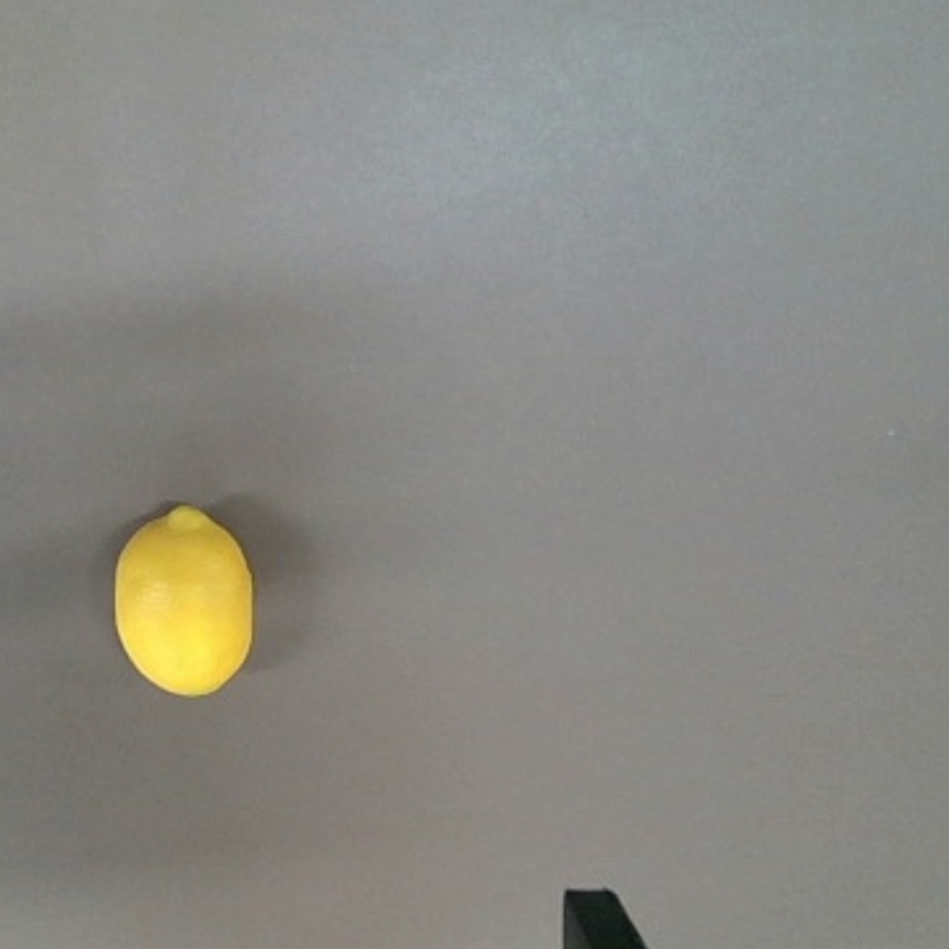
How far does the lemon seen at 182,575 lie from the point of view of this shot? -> roughly 45.2 cm
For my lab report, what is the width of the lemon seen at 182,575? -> roughly 6.2 cm
